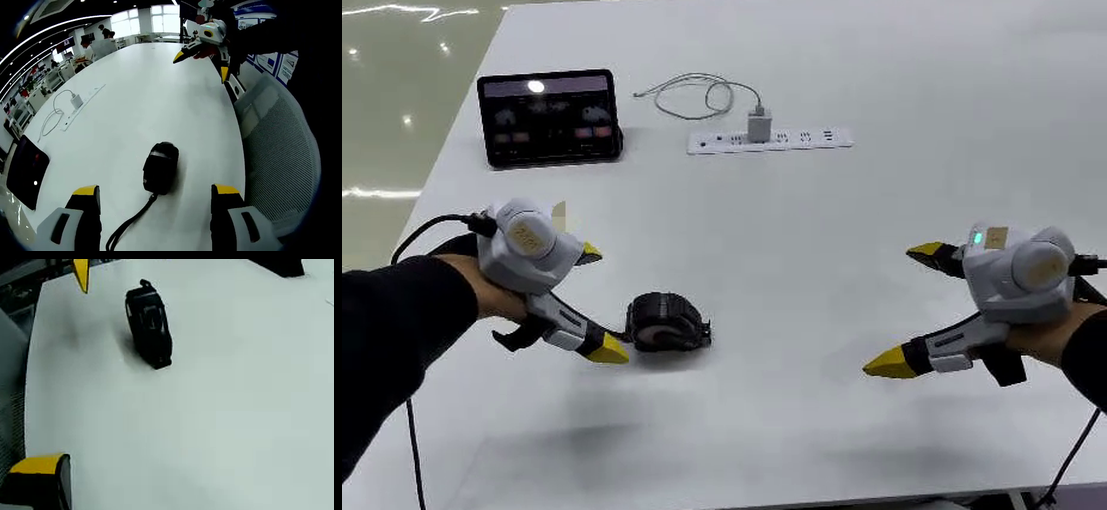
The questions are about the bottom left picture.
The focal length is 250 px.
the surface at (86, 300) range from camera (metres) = 0.491
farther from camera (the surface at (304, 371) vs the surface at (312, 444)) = surface at (304, 371)
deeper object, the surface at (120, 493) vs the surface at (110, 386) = surface at (110, 386)
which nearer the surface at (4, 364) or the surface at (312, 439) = surface at (312, 439)
